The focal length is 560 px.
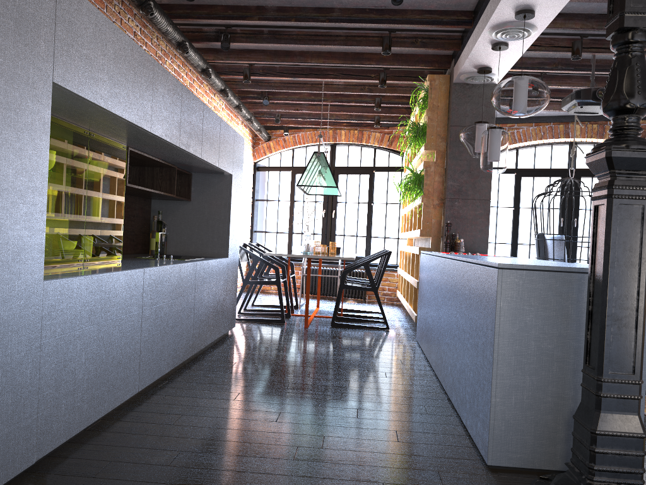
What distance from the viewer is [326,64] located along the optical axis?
5449 mm

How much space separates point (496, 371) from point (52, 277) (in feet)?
5.88

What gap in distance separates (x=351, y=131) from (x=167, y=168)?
4.71 m

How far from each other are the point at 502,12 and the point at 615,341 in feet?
8.10

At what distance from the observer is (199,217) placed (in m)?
4.85

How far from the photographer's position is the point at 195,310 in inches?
155

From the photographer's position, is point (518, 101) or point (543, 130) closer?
point (518, 101)

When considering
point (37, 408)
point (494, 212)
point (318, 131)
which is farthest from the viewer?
point (494, 212)

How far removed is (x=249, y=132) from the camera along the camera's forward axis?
882cm

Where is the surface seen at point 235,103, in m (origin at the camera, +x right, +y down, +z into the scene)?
(-1.05, -1.70, 6.70)

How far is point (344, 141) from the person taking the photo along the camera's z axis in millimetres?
8650

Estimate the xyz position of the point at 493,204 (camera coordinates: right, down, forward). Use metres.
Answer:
(13.41, -3.30, 44.14)

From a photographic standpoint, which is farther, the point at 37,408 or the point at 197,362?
the point at 197,362

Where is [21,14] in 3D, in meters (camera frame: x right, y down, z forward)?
(-0.98, -0.75, 1.81)

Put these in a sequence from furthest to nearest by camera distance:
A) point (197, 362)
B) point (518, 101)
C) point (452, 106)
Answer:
point (452, 106) > point (197, 362) > point (518, 101)

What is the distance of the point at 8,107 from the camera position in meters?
1.77

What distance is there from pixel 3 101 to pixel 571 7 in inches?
157

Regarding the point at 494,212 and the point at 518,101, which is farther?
the point at 494,212

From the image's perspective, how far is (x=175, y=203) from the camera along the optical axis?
486 centimetres

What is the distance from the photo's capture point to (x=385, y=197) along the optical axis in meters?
45.7

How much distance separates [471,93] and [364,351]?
2.56 meters

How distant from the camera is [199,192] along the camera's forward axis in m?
4.85

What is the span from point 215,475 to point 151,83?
6.45 ft
